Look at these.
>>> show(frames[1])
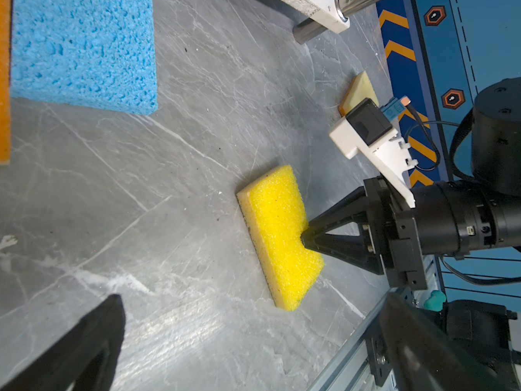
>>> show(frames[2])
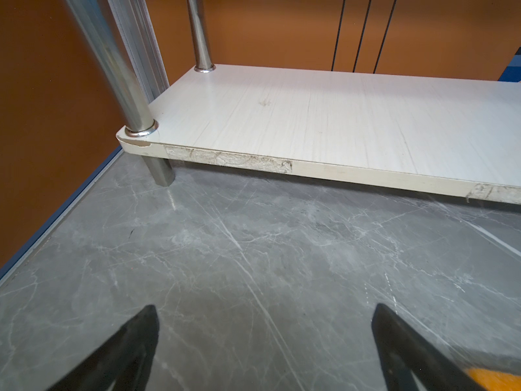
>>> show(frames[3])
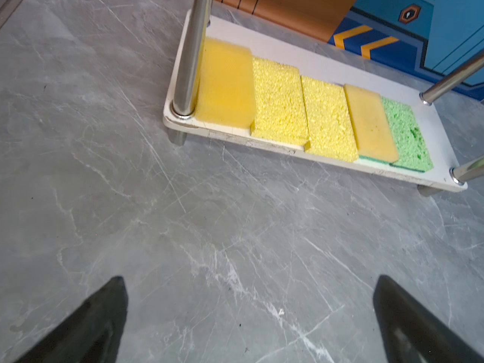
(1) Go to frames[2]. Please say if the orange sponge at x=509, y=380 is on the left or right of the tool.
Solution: I'd say right.
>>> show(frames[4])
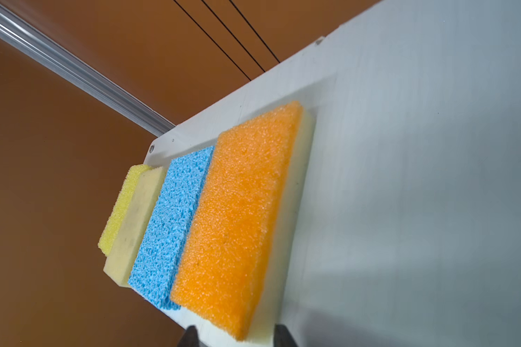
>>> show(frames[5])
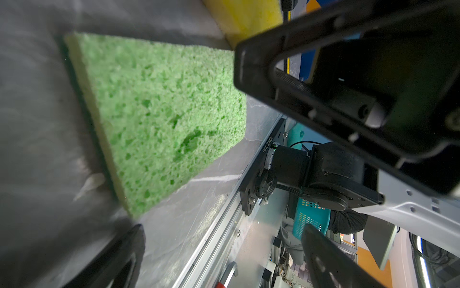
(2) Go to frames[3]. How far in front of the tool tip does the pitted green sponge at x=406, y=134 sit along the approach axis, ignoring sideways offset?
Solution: About 0.301 m, forward only.
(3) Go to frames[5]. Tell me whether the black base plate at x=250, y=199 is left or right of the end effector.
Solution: Right, that's it.
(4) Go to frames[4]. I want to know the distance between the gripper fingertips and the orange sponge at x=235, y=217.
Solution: It measures 0.056 m.
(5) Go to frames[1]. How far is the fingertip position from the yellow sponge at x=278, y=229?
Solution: 0.158 m away.
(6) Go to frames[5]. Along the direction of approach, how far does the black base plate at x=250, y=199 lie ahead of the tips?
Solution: Around 0.124 m to go.
